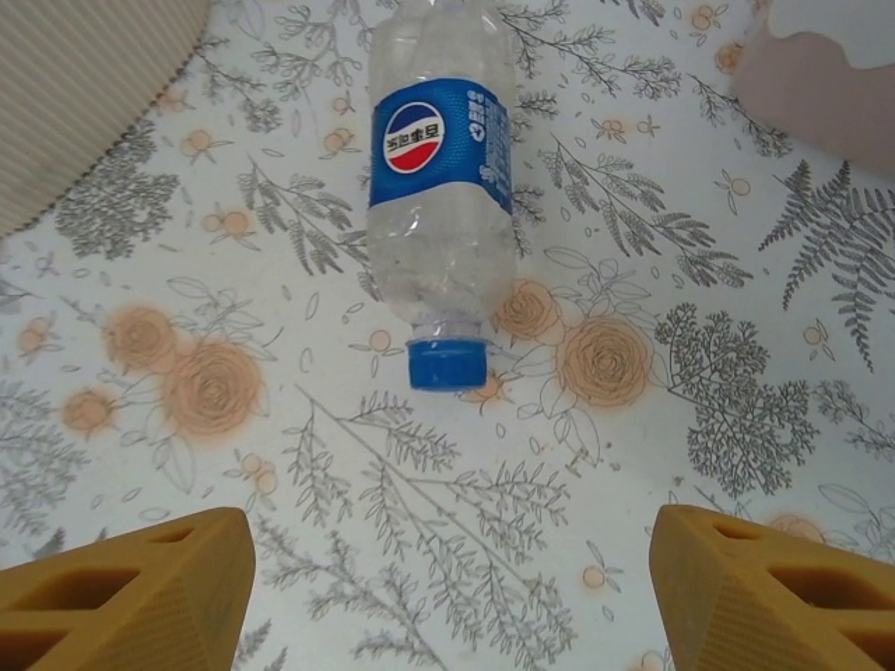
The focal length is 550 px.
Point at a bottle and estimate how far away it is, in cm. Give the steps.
Position in the image: (442, 83)
Endpoints: (371, 195), (511, 195)
Apparent size = 511 - 371 = 140 px
Actual size ≈ 5.4 cm
Distance from the camera = focal length × actual size / apparent size = 550 × 5.4 / 140 = 21.2 cm
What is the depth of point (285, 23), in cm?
27.7
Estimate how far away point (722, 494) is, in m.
0.226
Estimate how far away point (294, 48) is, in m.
0.274
